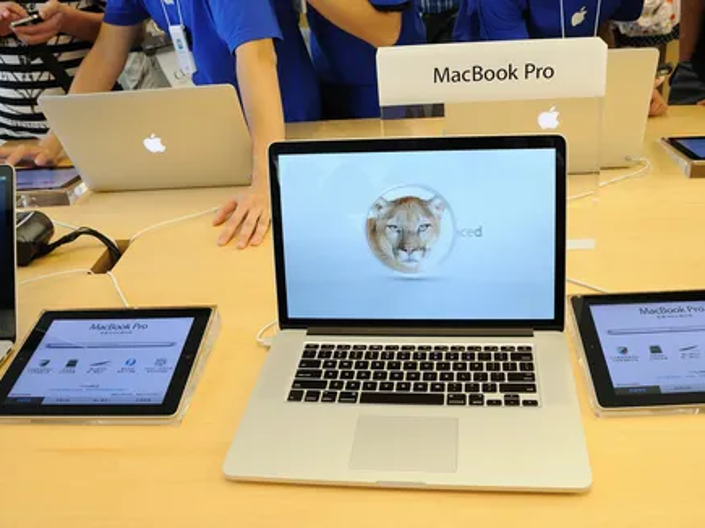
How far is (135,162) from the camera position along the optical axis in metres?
1.60

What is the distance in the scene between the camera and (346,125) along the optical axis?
1875 millimetres

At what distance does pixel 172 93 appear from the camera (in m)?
1.45

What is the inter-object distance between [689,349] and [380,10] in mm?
1148

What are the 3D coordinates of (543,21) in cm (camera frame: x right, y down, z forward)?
(50, -63, 188)

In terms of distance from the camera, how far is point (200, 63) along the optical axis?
181 cm

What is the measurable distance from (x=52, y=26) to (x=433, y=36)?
181cm

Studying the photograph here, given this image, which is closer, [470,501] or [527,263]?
[470,501]

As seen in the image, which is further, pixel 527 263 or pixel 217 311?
pixel 217 311

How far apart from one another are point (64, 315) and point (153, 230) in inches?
15.7

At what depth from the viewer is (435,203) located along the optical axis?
0.99m

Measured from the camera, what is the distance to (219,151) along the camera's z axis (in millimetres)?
1569

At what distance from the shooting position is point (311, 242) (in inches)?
39.9

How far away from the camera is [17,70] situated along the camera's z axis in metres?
2.09

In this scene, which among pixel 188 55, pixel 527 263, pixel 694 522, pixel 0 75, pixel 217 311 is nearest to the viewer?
pixel 694 522

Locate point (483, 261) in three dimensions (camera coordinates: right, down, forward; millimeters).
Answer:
(179, -3, 981)

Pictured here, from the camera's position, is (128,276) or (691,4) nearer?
(128,276)

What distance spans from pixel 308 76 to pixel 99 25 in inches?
25.2

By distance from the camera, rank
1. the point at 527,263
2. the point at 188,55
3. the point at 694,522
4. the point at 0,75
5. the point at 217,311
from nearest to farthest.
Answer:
the point at 694,522 < the point at 527,263 < the point at 217,311 < the point at 188,55 < the point at 0,75

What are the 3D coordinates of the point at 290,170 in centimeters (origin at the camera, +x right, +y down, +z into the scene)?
(-9, -13, 101)

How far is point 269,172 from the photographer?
1.01 m

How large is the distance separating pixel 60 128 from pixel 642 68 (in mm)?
1181

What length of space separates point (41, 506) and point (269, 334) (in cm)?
39
